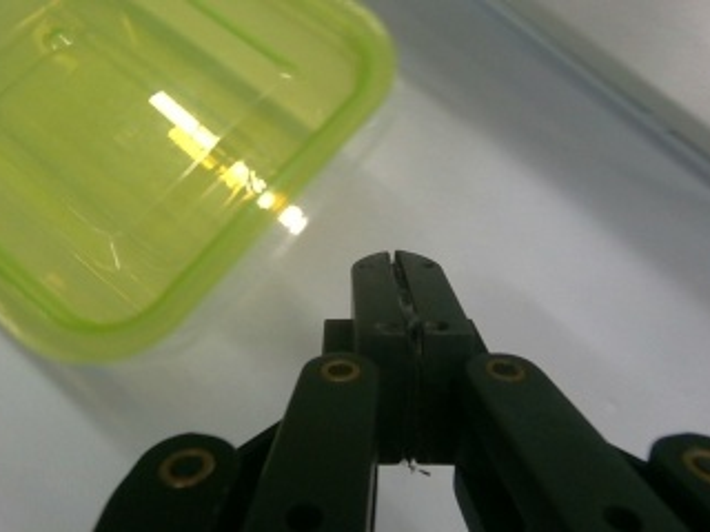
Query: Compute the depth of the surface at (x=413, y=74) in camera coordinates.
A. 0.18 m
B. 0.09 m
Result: A
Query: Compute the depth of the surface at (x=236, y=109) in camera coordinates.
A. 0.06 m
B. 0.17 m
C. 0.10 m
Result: B
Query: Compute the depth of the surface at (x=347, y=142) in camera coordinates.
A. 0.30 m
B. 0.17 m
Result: B
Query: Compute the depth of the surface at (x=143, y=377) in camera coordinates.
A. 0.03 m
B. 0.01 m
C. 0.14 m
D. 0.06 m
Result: C
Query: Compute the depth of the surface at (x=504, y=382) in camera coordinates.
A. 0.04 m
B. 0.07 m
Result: B
